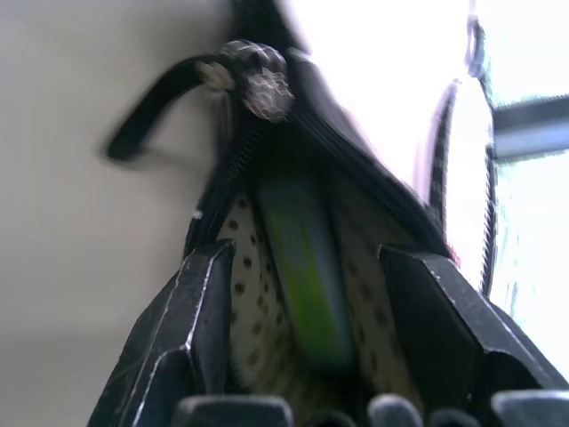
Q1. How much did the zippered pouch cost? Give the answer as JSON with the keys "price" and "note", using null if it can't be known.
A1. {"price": null, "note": "The photo doesn't show what the pouch cost."}

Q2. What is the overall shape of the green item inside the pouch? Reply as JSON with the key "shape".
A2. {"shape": "long and narrow"}

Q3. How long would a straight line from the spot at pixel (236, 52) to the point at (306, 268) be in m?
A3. about 0.075 m

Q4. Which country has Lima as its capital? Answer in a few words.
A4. Peru

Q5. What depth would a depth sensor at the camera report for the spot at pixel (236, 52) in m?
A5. about 0.090 m

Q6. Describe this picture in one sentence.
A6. A close-up from a gripper with dark fingers shows an open zippered pouch with a spotted lining and a blurry green item inside.

